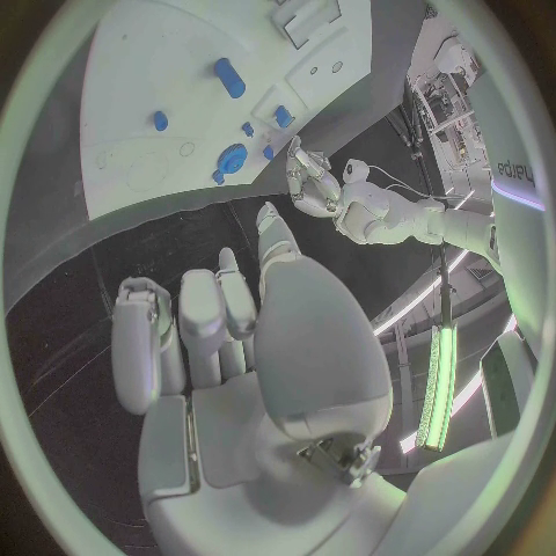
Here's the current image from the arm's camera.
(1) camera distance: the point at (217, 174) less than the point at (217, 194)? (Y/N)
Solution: Y
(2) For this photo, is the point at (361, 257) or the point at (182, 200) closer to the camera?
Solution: the point at (182, 200)
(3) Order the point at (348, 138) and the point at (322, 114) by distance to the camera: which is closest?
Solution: The nearer one is the point at (322, 114).
